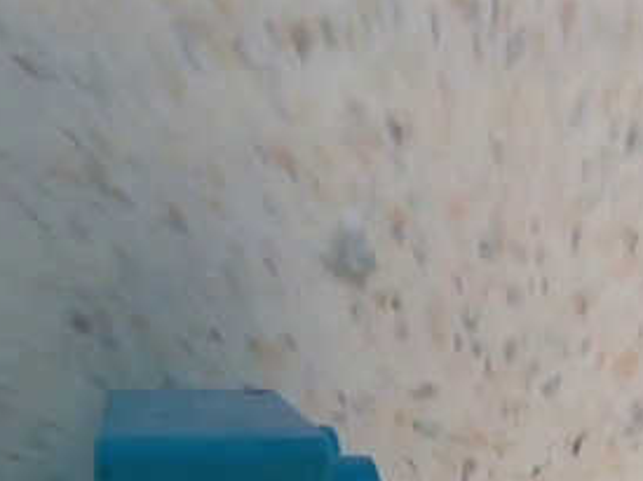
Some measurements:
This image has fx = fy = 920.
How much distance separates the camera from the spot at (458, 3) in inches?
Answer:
5.6
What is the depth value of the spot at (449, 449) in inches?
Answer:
5.4
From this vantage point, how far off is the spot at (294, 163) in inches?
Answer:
5.4
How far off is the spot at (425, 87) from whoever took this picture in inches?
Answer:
5.5
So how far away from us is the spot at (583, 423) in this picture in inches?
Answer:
5.5
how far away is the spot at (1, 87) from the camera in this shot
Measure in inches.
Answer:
5.1
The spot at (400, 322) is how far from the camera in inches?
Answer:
5.4
